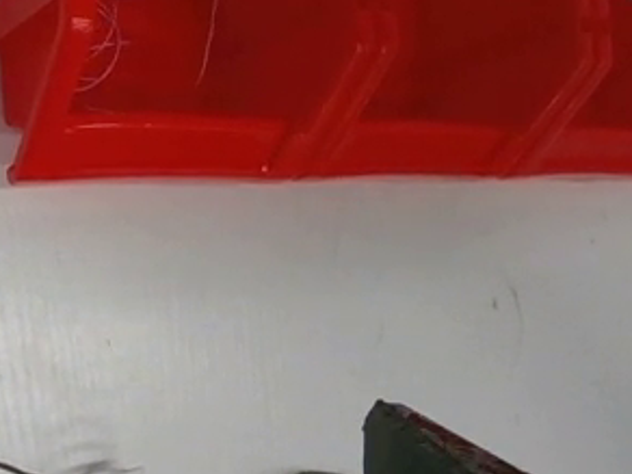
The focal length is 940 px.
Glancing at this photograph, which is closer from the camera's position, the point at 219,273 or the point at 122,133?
the point at 122,133

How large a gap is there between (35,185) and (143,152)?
0.154ft

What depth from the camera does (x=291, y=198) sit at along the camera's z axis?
16.55 inches

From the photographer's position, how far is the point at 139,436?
1.184 feet

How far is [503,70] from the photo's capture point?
0.443 m

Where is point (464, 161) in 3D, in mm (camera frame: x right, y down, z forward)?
(61, -32, 435)

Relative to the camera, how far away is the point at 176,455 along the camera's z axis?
0.371 m

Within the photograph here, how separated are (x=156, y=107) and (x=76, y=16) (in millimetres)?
104

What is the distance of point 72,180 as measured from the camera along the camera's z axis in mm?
319

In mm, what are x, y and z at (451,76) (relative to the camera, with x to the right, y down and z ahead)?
(59, -73, 463)

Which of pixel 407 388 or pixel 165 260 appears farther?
pixel 407 388

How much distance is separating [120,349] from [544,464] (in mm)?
258

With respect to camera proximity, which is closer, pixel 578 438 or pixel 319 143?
pixel 319 143

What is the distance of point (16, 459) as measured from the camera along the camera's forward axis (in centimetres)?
32.7

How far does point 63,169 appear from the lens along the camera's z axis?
1.026 ft

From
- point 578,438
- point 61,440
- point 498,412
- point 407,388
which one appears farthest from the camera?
point 578,438

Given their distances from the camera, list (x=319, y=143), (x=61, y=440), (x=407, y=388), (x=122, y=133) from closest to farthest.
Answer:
(x=122, y=133), (x=61, y=440), (x=319, y=143), (x=407, y=388)

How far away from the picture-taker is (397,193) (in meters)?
0.462

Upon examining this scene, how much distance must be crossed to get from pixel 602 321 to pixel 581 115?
4.40 inches

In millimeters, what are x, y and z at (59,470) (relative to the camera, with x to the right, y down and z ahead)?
(-95, 87, 337)

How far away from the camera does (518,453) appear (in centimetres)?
50.2

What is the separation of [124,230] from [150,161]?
4.3cm

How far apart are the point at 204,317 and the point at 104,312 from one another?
0.151ft
